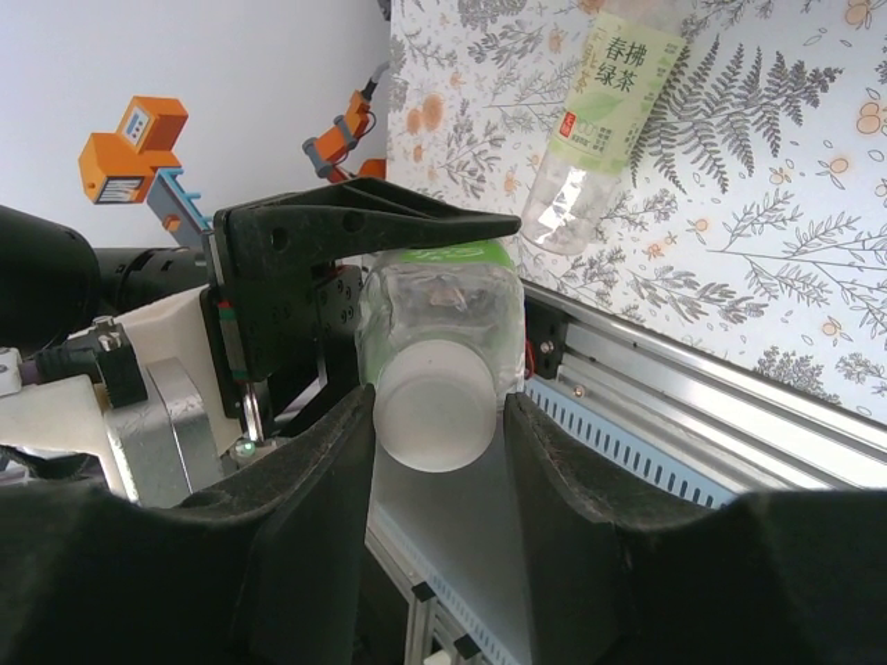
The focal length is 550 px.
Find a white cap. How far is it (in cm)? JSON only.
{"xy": [435, 391], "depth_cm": 13.8}
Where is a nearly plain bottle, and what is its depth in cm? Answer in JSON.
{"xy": [632, 47], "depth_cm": 35.4}
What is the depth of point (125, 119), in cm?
59.8
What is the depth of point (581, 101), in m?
0.385
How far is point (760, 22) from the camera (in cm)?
33.5
